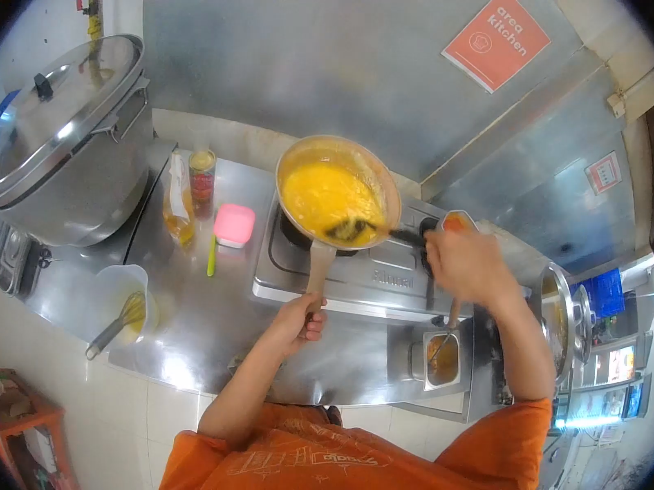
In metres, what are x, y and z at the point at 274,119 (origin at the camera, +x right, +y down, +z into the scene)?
(-0.179, -0.435, 0.777)

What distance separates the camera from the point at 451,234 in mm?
254

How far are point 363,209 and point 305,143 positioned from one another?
22.1 cm

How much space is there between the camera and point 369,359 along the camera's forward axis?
686 mm

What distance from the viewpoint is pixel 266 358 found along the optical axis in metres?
0.346

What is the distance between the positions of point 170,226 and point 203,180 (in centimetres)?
14.4

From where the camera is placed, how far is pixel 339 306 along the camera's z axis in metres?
0.647

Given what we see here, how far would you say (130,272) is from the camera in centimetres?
35.4

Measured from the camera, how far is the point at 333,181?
62.1 centimetres

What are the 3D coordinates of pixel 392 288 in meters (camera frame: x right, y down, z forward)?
(0.177, 0.116, 0.652)

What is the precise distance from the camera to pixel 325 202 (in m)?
0.587

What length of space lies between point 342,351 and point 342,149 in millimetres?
555

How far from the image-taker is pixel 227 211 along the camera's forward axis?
615 mm

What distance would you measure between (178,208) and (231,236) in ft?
0.679

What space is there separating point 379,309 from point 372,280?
0.281 feet

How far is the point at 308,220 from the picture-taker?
1.803 feet

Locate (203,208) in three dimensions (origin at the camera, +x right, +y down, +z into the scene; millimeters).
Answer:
(-358, -109, 664)
